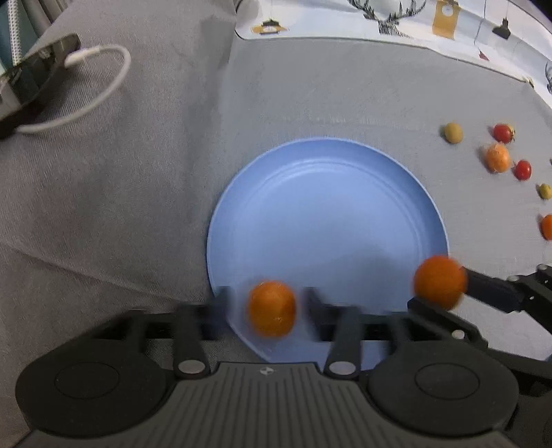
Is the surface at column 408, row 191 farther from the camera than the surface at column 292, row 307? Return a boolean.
true
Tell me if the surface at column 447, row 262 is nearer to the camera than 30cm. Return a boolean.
true
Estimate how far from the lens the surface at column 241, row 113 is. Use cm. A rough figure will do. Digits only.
26
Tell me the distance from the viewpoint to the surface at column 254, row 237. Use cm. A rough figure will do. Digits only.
20
